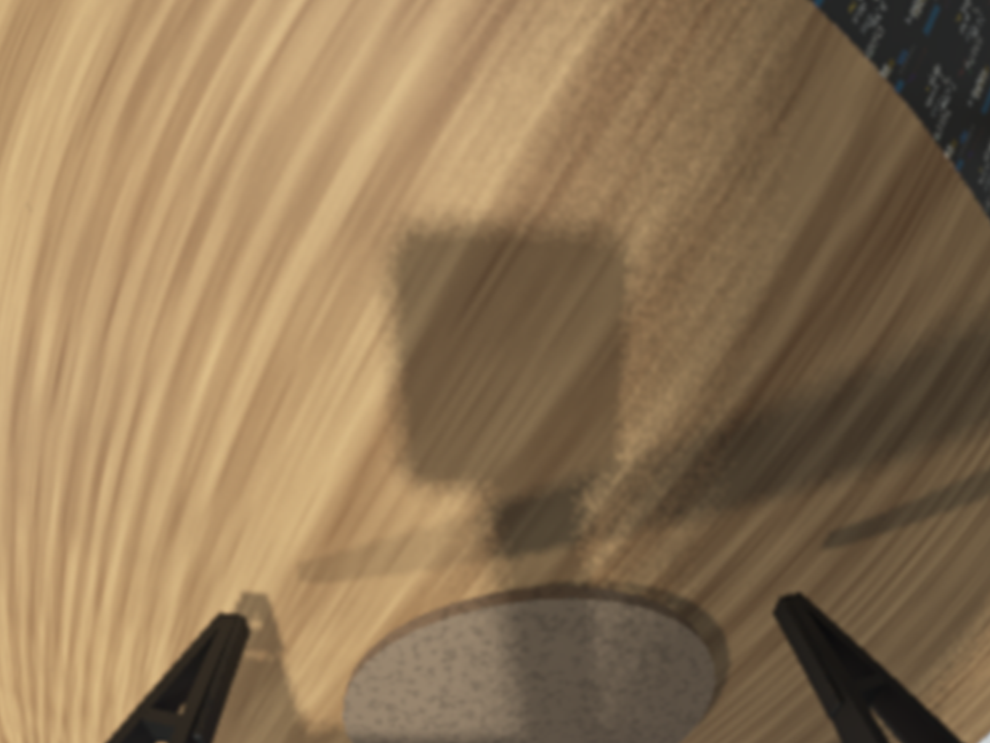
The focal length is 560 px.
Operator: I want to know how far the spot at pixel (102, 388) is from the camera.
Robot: roughly 9.1cm
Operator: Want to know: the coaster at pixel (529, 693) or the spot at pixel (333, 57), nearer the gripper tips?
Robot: the coaster
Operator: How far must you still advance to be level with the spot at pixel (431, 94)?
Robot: roughly 1.5cm
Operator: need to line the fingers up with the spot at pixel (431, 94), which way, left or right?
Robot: left
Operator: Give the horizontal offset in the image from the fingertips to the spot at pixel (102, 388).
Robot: 8.0cm left
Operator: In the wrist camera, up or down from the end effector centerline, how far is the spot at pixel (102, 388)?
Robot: 4.5cm up
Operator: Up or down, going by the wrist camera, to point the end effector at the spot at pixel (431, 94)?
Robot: up
